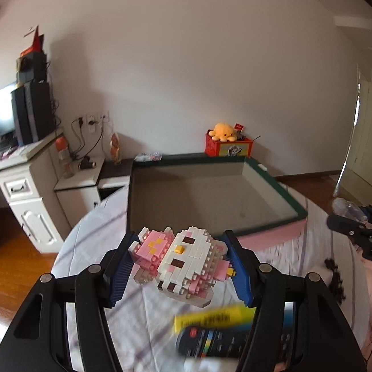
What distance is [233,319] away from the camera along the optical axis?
0.147 metres

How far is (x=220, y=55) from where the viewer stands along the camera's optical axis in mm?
1065

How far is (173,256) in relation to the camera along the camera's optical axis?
86 mm

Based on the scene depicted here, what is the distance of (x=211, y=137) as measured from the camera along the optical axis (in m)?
1.263

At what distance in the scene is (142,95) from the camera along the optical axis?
1.093 m

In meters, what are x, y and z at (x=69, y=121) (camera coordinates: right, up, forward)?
(-0.842, 0.478, 1.017)

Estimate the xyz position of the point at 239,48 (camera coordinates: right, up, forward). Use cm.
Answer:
(45.0, 110.9, 105.5)

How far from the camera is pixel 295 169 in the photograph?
1879 millimetres

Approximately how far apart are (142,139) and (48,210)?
0.822 meters

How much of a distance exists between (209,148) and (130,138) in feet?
1.978

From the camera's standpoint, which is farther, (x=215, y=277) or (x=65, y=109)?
(x=65, y=109)

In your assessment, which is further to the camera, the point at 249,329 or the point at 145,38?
the point at 145,38

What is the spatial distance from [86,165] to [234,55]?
1381 millimetres

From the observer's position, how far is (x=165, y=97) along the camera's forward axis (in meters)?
1.144

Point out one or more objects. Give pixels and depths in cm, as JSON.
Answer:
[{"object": "open box", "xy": [277, 186], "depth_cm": 31.6}]

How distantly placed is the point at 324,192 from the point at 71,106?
2798 mm

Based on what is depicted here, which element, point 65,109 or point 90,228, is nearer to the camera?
point 90,228

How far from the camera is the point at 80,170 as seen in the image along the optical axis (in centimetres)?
102.3
